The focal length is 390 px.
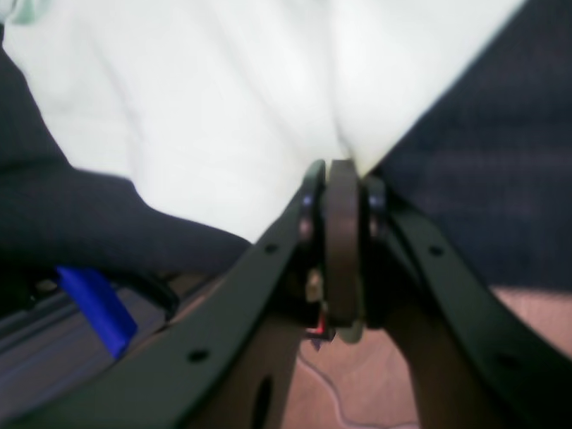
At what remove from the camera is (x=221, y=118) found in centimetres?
14.7

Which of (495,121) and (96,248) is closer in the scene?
(495,121)

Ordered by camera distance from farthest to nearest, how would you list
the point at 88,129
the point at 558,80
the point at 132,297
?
the point at 132,297
the point at 88,129
the point at 558,80

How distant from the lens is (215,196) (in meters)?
0.153

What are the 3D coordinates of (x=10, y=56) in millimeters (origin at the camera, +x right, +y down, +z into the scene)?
(-116, -68, 188)

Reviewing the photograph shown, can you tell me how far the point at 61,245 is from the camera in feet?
0.694

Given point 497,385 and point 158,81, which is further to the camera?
point 158,81

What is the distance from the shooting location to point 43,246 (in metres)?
0.216

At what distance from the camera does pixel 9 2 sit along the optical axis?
0.178 meters

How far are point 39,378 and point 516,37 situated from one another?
327 mm

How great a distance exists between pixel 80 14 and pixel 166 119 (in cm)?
5.5

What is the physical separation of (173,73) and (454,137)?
103 millimetres

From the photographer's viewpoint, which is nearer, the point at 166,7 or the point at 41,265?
the point at 166,7

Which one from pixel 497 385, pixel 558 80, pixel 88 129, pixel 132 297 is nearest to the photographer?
pixel 497 385

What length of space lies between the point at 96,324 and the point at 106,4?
7.60 inches

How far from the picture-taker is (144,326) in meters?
0.286

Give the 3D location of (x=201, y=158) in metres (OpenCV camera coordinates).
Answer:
(-0.030, -0.021, 0.152)

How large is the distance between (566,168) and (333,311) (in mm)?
96

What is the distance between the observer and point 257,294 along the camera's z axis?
0.073 meters

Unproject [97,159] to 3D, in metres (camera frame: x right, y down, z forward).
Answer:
(-0.081, -0.024, 0.188)

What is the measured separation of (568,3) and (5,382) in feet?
1.147

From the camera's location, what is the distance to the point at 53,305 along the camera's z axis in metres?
0.287

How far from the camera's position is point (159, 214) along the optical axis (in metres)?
0.185
